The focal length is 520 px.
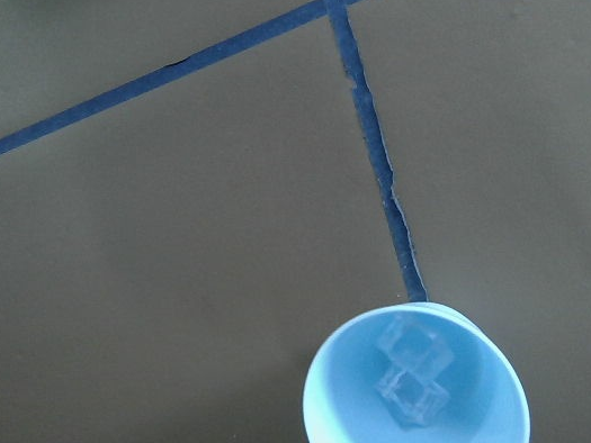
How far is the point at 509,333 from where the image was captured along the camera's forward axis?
9.63 inches

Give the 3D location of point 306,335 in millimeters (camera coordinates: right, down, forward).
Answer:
(6, 61, 276)

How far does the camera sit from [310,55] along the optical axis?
0.910 ft

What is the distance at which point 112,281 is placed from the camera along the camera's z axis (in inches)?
12.41

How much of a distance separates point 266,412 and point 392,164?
5.89 inches

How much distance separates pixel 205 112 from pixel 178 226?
0.219 feet

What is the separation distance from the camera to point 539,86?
24.3 cm

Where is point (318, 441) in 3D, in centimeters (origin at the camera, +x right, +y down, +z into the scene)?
(0.8, 8.1, 18.9)

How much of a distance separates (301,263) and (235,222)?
44 millimetres

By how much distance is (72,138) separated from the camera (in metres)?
0.325

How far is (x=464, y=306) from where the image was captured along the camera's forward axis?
252mm

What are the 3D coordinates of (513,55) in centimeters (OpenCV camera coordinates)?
(10.3, -7.8, 24.6)

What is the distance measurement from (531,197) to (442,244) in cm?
4.6

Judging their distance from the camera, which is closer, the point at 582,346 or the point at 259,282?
the point at 582,346

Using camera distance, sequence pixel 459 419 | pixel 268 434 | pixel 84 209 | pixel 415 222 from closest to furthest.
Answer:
pixel 459 419 → pixel 415 222 → pixel 268 434 → pixel 84 209

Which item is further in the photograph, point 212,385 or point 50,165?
point 50,165

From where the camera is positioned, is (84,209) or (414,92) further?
(84,209)

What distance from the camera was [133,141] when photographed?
311 millimetres

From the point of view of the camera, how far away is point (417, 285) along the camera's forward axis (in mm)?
259

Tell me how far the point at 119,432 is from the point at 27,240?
0.444 ft

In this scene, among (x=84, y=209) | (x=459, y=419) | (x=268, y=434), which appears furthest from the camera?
(x=84, y=209)

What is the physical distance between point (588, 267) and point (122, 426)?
0.271 metres

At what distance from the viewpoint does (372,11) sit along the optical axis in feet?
0.878
